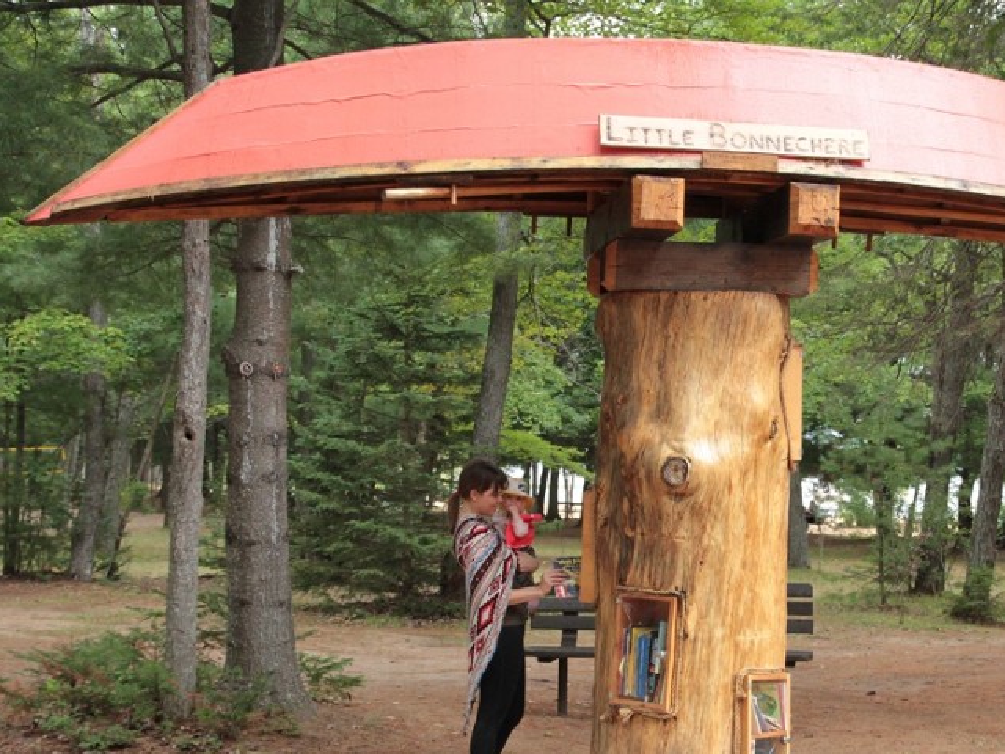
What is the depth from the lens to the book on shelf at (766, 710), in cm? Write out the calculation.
Opposite edges: (767, 681), (767, 732)
Real size across the view ≈ 24.2 cm
Size in pixels = 732 - 681 = 51 px
Focal length ≈ 1490 px
Distance from the camera = focal length × real size / size in pixels = 1490 × 24.2 / 51 = 707.0 cm
